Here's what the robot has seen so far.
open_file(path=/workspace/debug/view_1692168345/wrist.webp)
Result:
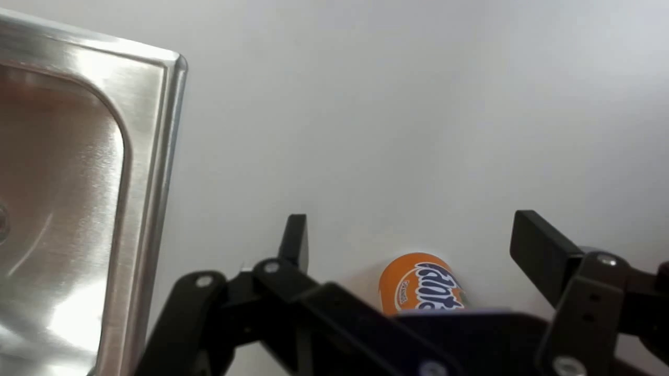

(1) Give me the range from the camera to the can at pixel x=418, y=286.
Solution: 24.0 cm
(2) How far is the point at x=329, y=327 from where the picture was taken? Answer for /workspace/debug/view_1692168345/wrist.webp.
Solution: 8.5 cm
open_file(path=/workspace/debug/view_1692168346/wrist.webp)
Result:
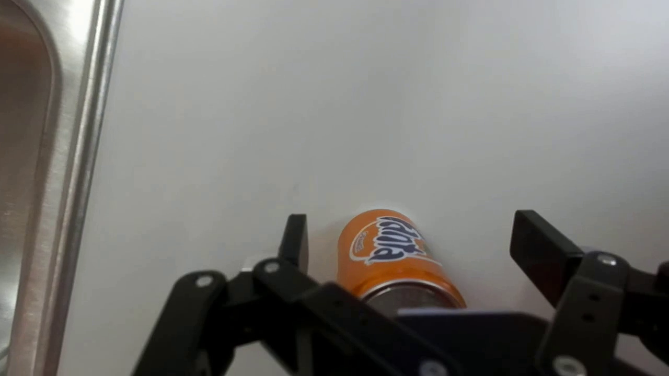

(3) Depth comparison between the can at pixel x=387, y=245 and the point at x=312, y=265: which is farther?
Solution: the point at x=312, y=265
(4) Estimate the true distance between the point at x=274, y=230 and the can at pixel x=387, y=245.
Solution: 9.6 cm
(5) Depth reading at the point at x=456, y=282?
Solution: 26.9 cm
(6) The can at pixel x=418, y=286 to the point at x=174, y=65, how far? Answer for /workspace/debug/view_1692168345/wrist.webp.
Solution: 21.5 cm
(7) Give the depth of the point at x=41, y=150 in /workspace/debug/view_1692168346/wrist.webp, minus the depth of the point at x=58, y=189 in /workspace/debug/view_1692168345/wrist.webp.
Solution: -4.3 cm
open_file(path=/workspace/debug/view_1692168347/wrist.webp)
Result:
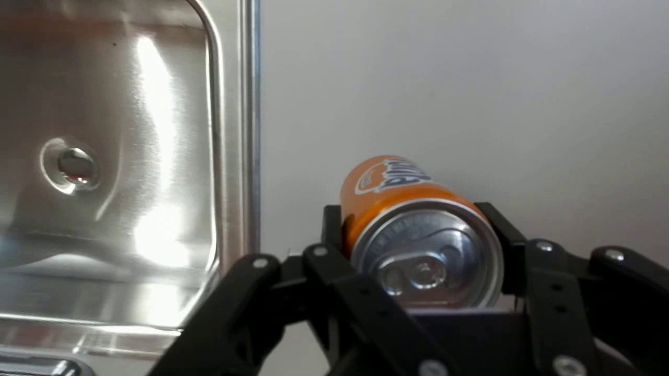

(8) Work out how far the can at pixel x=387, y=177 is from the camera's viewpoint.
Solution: 16.8 cm
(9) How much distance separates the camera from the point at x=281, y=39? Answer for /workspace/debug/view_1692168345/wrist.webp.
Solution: 25.7 cm
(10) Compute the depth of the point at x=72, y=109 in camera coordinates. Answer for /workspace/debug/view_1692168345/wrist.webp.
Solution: 26.8 cm
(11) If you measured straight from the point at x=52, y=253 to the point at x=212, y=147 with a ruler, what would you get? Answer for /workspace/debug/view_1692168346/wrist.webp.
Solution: 12.6 cm
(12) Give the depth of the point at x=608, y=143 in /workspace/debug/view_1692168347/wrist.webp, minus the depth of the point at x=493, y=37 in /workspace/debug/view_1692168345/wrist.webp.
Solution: 4.0 cm
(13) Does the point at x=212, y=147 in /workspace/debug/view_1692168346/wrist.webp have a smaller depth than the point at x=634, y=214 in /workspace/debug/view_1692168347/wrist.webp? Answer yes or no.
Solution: yes
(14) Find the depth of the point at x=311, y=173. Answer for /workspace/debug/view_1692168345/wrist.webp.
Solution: 27.5 cm
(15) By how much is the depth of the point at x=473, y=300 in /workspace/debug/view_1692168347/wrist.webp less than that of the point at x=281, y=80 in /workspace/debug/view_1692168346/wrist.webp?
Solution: 9.9 cm
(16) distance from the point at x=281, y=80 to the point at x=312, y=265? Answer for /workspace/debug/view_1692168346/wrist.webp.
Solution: 12.5 cm
